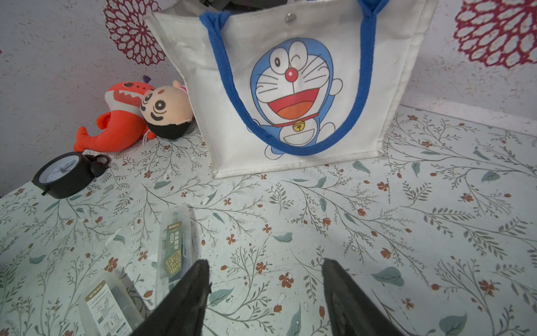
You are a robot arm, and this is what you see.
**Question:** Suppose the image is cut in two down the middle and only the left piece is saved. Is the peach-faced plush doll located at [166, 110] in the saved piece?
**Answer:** Yes

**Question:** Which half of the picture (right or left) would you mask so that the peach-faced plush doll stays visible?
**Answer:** Right

